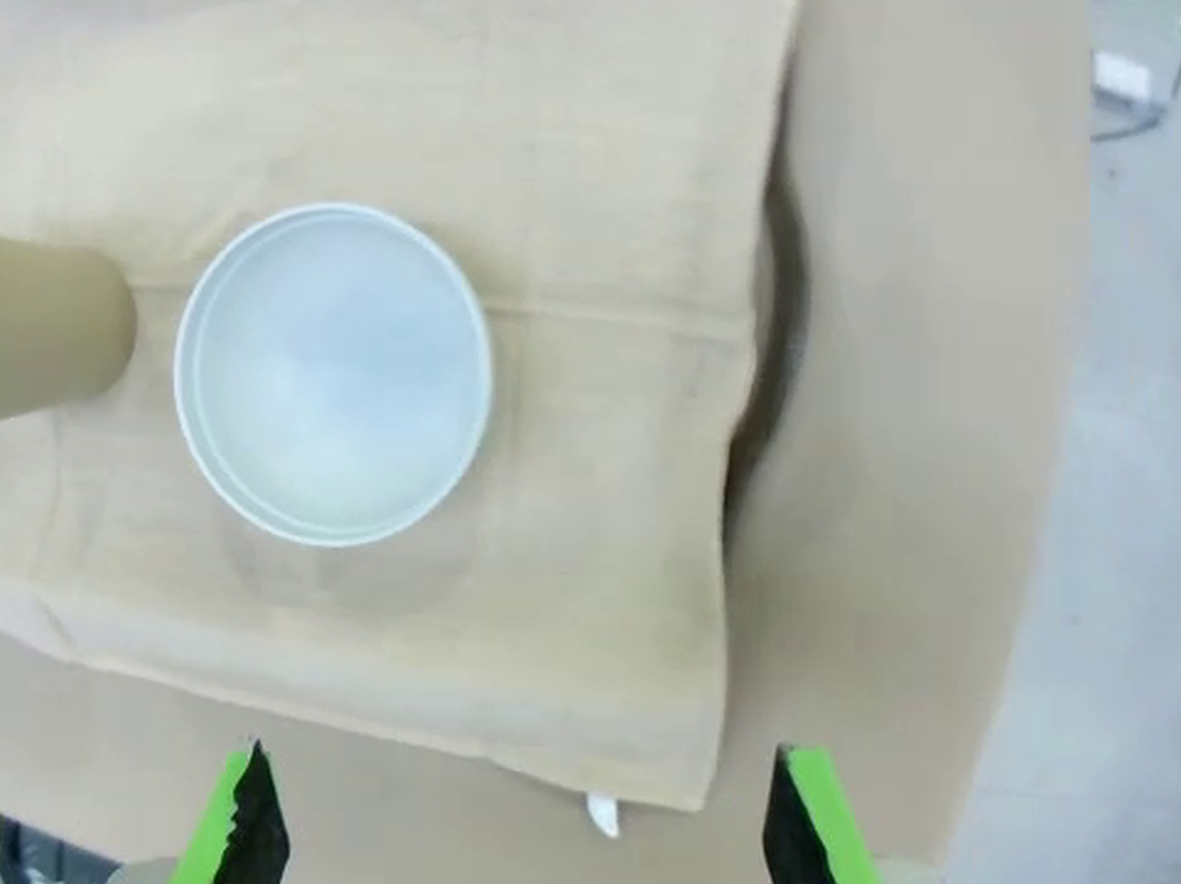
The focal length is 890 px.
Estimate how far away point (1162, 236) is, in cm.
101.6
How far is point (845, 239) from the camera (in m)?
0.297
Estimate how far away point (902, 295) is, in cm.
29.6
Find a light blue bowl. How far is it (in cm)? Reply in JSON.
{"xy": [335, 342], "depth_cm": 31.7}
